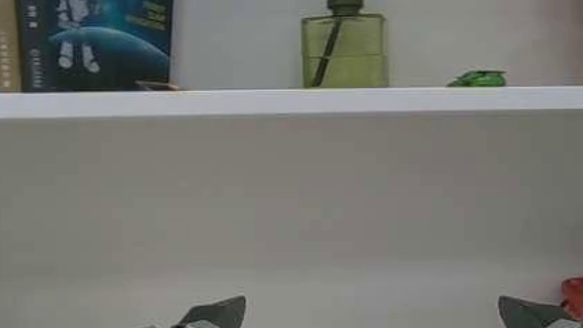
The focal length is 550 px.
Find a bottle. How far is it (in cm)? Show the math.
Pixel: (345, 43)
Edge pixels: (302, 38), (385, 38)
Apparent size = 385 - 302 = 83 px
Actual size ≈ 9.0 cm
Distance = focal length * actual size / apparent size = 550 * 9.0 / 83 = 59.6 cm
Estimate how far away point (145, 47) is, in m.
0.567
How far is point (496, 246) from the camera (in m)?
0.691
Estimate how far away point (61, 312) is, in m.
0.650
